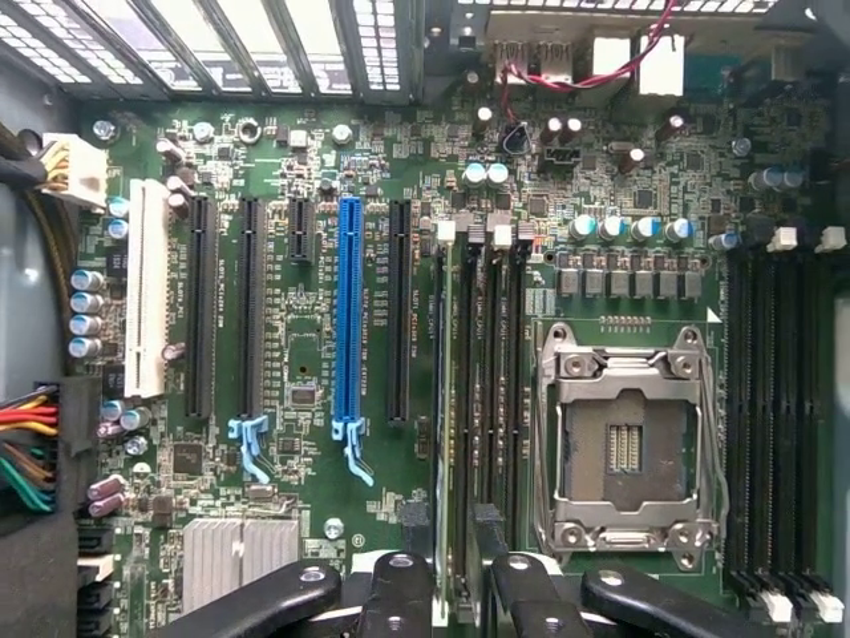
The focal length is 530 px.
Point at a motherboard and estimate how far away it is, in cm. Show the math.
Pixel: (359, 315)
Edges: (78, 371), (828, 348)
Size in the image = √((828 − 78)² + (371 − 348)²) = 750 px
Actual size ≈ 31.9 cm
Distance from the camera = focal length × actual size ÷ size in the image = 530 × 31.9 ÷ 750 = 22.5 cm
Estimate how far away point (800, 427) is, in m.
0.220
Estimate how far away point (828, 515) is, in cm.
22.0
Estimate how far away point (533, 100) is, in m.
0.220
